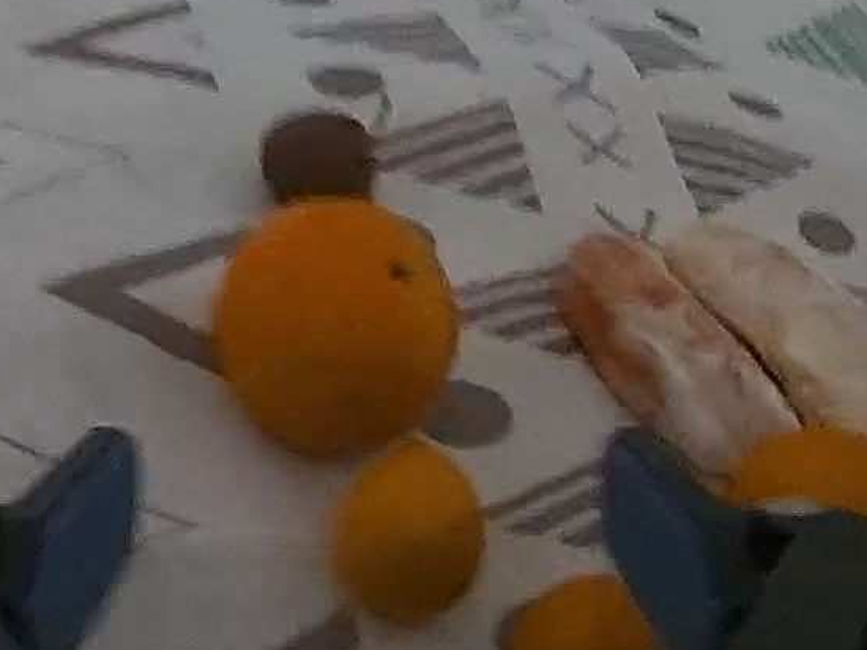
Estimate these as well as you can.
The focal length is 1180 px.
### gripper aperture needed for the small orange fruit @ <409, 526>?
Just about 0.9 in.

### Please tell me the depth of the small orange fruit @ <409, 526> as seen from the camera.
Depth: 6.5 in.

